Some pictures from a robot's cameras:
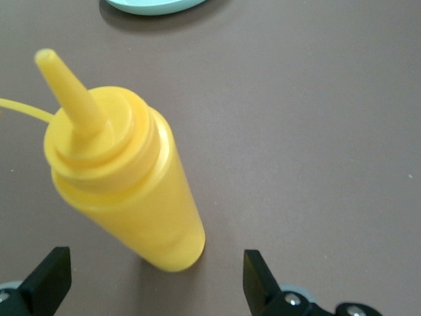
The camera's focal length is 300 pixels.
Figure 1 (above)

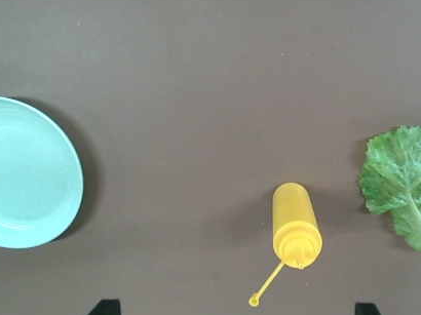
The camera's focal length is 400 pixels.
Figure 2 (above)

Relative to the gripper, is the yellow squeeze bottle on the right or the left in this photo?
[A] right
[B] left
A
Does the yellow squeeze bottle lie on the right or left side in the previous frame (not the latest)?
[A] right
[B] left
B
